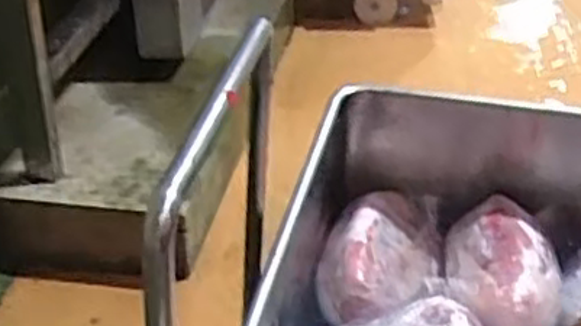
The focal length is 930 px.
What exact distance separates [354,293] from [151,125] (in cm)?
127.1

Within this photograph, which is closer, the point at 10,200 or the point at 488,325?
the point at 488,325

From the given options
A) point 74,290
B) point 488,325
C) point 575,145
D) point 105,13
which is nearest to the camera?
point 488,325

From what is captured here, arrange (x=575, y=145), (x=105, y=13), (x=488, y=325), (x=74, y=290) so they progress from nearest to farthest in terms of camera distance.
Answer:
1. (x=488, y=325)
2. (x=575, y=145)
3. (x=74, y=290)
4. (x=105, y=13)

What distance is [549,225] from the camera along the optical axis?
5.067 feet

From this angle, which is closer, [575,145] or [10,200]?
[575,145]

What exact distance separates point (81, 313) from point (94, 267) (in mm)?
189

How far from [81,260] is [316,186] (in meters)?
1.12

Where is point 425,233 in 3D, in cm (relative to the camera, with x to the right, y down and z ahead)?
(21.6, 11.3, 147.6)

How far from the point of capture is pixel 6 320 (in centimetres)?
203.8

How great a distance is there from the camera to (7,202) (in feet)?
6.87

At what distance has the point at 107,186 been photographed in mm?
2122

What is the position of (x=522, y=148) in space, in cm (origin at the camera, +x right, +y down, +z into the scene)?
(39.9, -2.5, 158.2)

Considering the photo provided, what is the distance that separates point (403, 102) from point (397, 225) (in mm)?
203

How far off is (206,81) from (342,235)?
3.671 feet

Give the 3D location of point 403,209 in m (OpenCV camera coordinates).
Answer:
(0.188, 0.077, 1.534)

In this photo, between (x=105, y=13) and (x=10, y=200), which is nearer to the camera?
(x=10, y=200)

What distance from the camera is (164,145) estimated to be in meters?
2.43

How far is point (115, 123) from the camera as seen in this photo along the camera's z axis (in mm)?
2462

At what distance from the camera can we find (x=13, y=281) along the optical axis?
6.793 ft

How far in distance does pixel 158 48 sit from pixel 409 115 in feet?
4.13

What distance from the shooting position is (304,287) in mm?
1390

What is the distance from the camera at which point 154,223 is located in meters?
0.73
